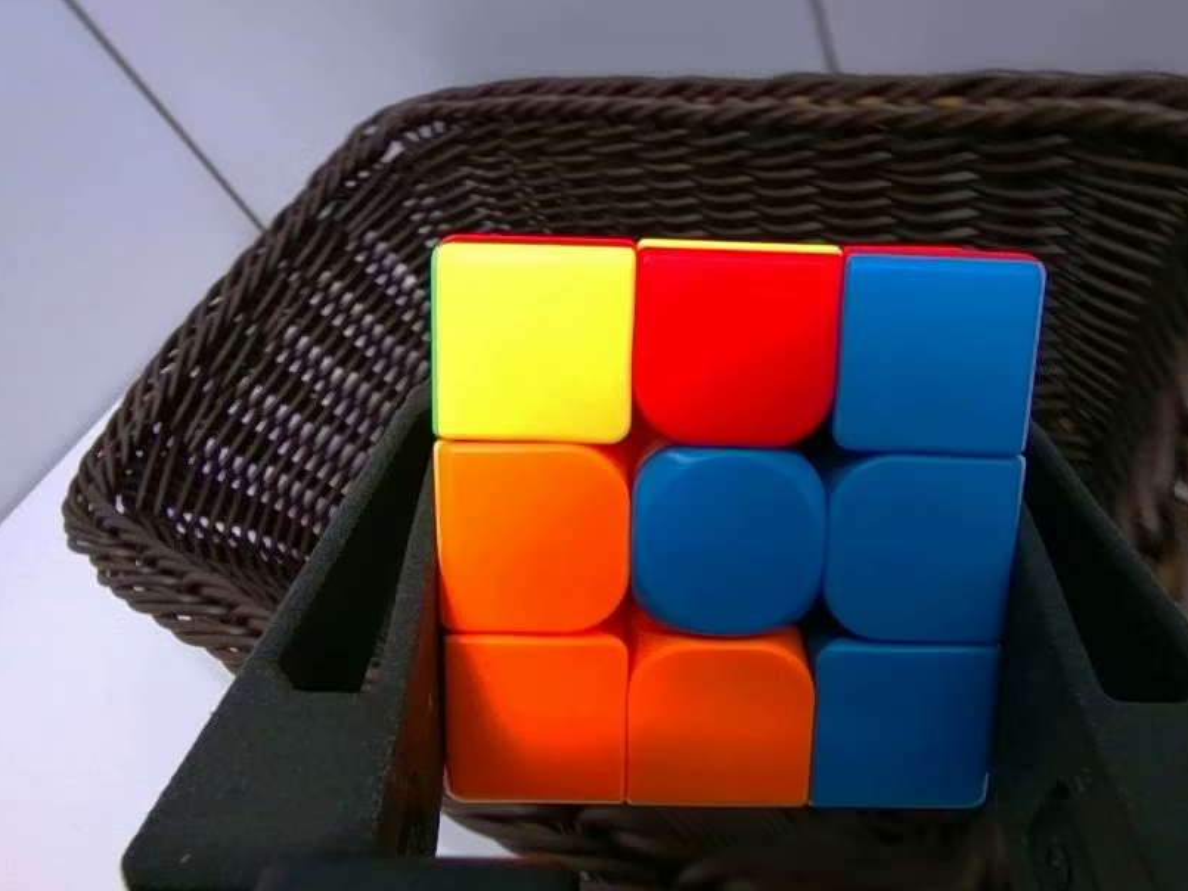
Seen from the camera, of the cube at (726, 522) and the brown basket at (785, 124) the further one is the brown basket.
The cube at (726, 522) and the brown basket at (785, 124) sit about 19.1cm from each other.
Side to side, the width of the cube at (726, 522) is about 1.9cm.
